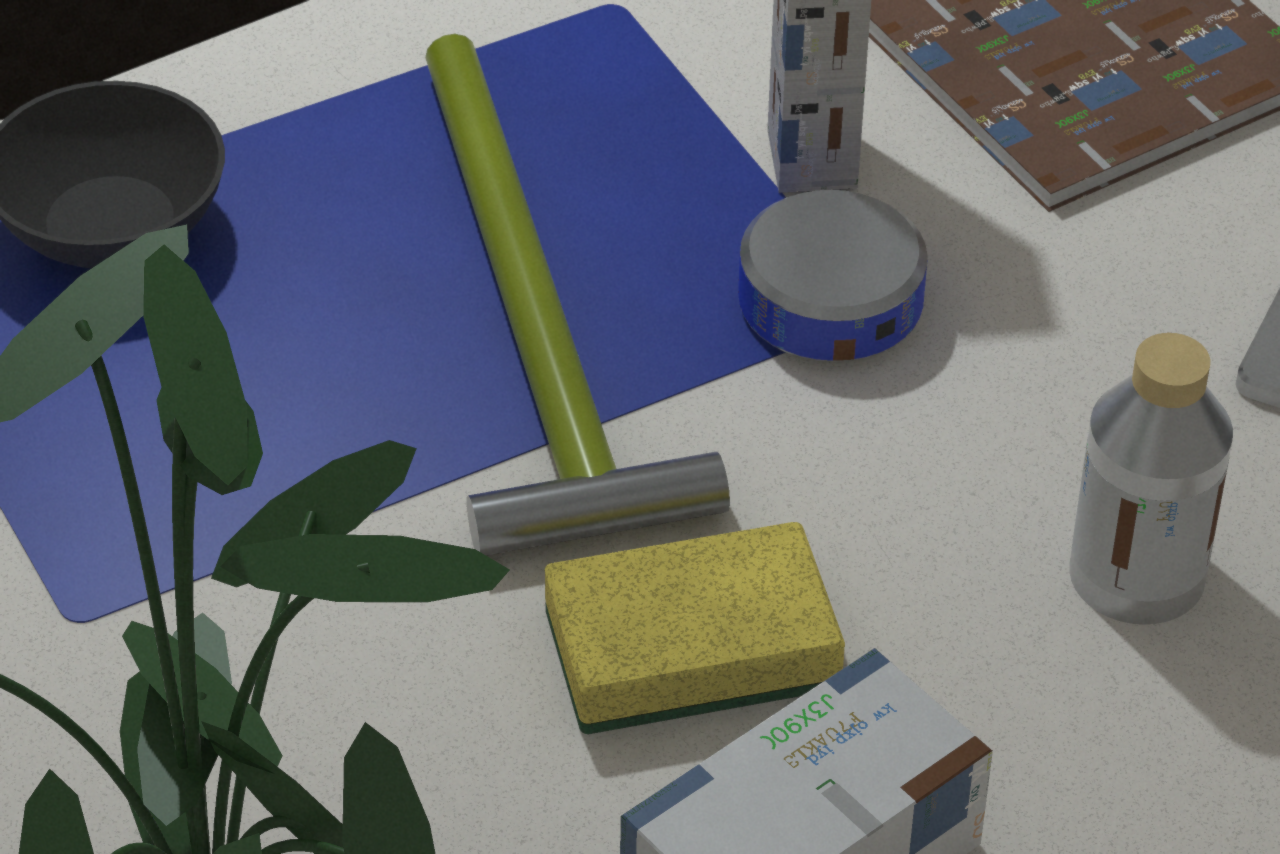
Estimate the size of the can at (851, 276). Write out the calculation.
True span ≈ 8.3 cm
Opposite edges: (739, 268), (924, 282)
Span in pixels = sqrt((924 - 739)^2 + (282 - 268)^2) = 186 px
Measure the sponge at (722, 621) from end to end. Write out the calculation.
True span ≈ 11.4 cm
Opposite edges: (557, 651), (829, 602)
Span in pixels = sqrt((829 - 557)^2 + (651 - 602)^2) = 276 px
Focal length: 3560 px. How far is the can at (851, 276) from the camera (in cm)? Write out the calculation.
Distance from the camera = focal length * true span / span in pixels = 3560 * 8.3 / 186 = 158.9 cm
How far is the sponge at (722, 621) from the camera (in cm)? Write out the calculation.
Distance from the camera = focal length * true span / span in pixels = 3560 * 11.4 / 276 = 147.0 cm
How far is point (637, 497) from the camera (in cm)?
151.8
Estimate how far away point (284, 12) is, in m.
1.78
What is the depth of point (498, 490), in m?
1.52
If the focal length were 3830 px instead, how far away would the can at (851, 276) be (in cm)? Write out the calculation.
Distance from the camera = focal length * true span / span in pixels = 3830 * 8.3 / 186 = 170.9 cm
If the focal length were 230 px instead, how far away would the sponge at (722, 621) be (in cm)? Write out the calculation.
Distance from the camera = focal length * true span / span in pixels = 230 * 11.4 / 276 = 9.5 cm
